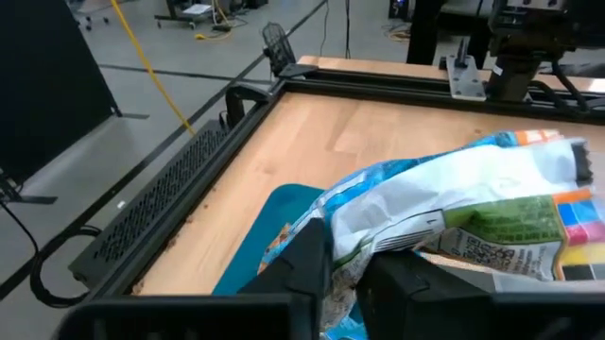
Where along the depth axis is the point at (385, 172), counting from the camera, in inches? 3.8
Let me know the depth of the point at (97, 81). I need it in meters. 1.989
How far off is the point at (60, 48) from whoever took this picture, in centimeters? 172.7
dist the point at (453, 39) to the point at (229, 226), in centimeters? 75.5
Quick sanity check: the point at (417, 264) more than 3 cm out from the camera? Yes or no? yes
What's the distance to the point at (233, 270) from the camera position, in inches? 8.3
